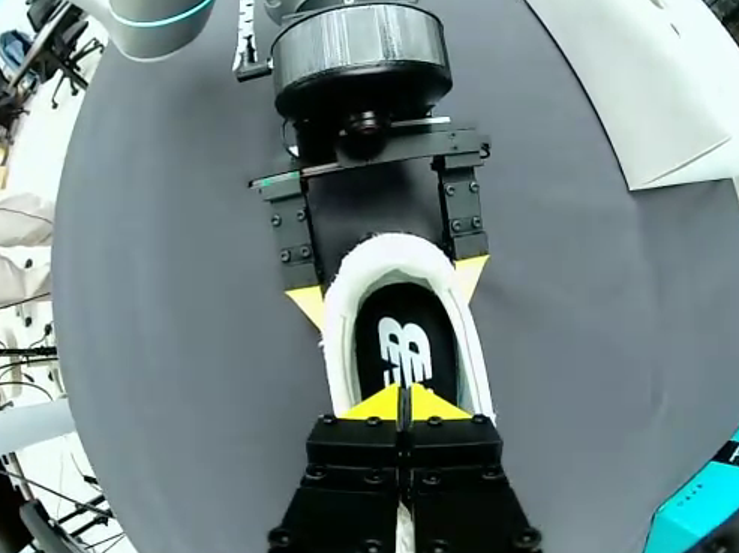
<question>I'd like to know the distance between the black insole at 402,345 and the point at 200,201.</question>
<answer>20.6 cm</answer>
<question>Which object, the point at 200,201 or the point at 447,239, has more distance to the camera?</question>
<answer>the point at 200,201</answer>
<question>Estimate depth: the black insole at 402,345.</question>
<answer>18.0 cm</answer>
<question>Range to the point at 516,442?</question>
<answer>20.6 cm</answer>
